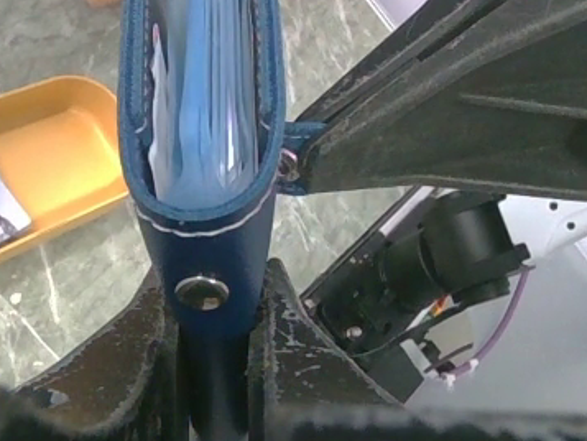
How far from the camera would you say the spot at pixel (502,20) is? Somewhere near 13.8 centimetres.
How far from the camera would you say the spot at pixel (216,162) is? Somewhere near 8.5 centimetres.
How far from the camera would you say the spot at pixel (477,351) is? Somewhere near 69.0 centimetres.
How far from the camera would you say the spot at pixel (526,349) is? Somewhere near 73.6 centimetres.
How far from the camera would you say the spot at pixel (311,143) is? Somewhere near 14.5 centimetres.
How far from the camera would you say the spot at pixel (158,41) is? Somewhere near 10.0 centimetres.
